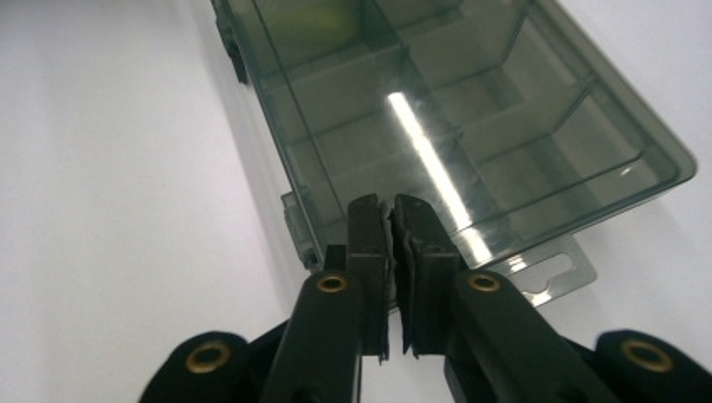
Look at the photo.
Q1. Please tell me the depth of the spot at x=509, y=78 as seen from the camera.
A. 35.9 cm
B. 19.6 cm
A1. B. 19.6 cm

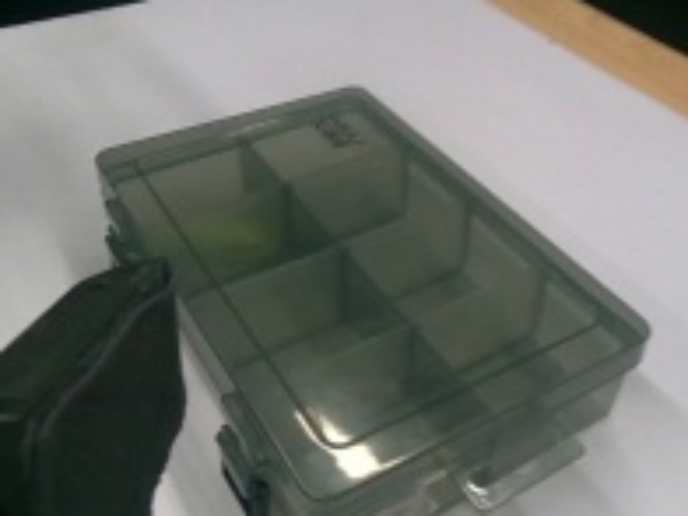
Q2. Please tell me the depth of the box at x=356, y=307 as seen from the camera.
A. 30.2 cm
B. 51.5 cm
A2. A. 30.2 cm

